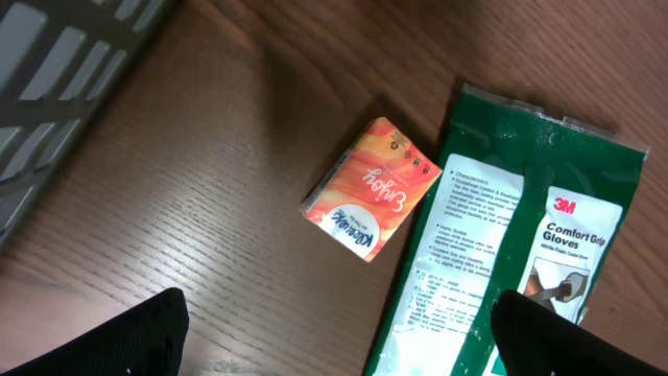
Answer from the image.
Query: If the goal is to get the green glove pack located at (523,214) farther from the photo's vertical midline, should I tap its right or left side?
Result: left
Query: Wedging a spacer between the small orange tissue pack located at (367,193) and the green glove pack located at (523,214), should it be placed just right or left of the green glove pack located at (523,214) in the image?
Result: left
